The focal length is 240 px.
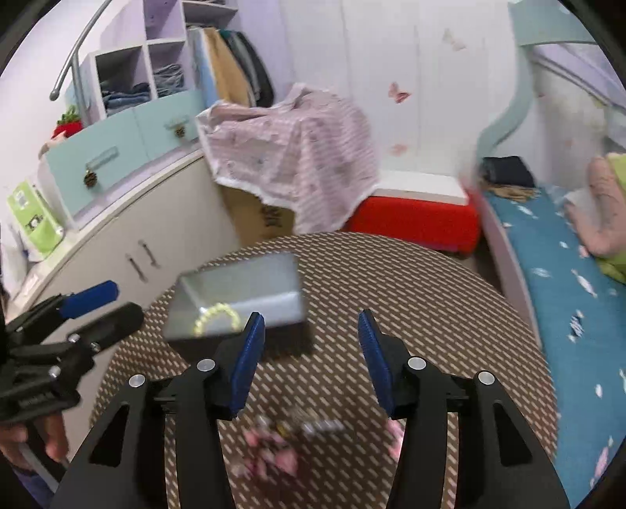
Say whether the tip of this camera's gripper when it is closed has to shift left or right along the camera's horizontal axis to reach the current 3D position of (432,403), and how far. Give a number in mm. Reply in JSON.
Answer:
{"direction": "right", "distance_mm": 35}

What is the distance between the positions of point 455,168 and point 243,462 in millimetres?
1629

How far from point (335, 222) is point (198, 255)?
57.6 centimetres

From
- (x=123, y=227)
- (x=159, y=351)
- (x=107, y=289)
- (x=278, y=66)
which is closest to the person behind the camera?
(x=107, y=289)

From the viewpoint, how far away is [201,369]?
0.230 feet

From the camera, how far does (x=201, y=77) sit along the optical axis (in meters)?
0.776

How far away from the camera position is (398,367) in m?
0.075

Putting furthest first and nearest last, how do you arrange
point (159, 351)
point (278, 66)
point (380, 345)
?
1. point (278, 66)
2. point (159, 351)
3. point (380, 345)

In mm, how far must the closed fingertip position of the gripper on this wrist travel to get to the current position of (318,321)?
143

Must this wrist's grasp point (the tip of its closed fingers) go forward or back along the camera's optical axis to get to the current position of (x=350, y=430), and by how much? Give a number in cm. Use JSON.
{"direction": "forward", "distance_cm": 4.2}

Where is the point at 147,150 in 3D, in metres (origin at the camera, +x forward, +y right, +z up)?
(0.690, -0.601, 0.415)

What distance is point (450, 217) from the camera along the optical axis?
1087 millimetres

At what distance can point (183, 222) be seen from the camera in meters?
0.831

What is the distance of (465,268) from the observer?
29.0 cm

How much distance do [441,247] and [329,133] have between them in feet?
2.866

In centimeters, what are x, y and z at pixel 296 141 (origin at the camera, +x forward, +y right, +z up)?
(71.2, -3.8, 38.7)

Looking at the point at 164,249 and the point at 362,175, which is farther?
the point at 362,175

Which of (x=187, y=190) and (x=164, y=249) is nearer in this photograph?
(x=164, y=249)

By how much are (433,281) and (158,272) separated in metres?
0.831

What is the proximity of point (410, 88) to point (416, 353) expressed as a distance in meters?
1.404

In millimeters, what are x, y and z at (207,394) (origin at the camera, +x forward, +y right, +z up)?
(61, -31, -41)

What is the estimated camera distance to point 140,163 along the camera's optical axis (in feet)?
2.221

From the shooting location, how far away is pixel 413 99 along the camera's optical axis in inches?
41.30

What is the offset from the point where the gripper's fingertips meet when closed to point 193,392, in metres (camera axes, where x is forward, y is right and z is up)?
(-0.070, -0.035, -0.003)

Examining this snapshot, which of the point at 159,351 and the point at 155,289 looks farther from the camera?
the point at 155,289

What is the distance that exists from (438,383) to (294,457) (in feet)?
0.553

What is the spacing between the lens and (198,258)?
93.1 centimetres
